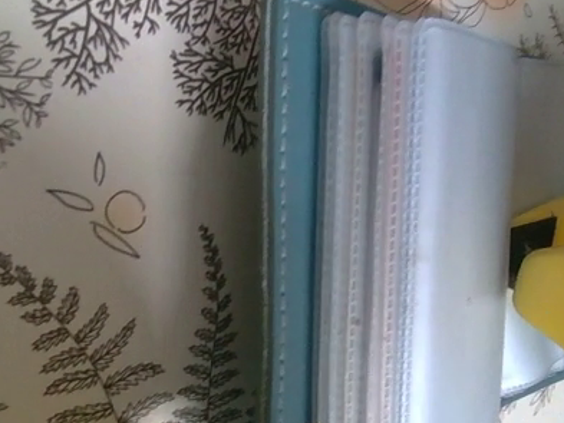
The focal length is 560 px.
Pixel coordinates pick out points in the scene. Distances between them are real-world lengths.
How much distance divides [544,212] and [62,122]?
0.133 m

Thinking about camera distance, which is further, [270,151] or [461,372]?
[461,372]

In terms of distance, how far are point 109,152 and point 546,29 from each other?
0.476 feet

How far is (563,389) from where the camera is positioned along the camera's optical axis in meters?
0.211

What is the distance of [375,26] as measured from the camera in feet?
0.334

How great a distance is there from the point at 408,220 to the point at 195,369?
0.160 ft

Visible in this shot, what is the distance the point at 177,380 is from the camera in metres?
0.102

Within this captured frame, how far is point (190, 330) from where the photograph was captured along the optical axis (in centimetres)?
10.3

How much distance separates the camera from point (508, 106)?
12.9 cm

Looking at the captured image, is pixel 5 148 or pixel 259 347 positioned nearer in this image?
pixel 5 148

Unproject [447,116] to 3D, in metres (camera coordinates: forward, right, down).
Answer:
(0.108, 0.030, -0.017)

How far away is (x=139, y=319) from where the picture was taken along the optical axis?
0.096m

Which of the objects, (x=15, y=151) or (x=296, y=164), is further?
(x=296, y=164)

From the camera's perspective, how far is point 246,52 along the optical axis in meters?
0.107

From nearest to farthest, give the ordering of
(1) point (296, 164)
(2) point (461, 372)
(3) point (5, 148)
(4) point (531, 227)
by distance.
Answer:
(3) point (5, 148)
(1) point (296, 164)
(2) point (461, 372)
(4) point (531, 227)

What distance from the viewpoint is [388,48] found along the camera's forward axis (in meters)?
0.101

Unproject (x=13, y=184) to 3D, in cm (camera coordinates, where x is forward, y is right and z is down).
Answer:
(8.1, -4.0, -0.4)

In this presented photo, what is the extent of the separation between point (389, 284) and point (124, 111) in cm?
5.7

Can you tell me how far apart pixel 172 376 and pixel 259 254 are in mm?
29

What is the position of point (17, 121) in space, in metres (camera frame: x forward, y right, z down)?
(0.080, -0.039, -0.013)

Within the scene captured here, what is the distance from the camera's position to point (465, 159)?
0.115 metres

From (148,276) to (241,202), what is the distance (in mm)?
24

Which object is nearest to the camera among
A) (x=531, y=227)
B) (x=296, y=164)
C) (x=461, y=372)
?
(x=296, y=164)
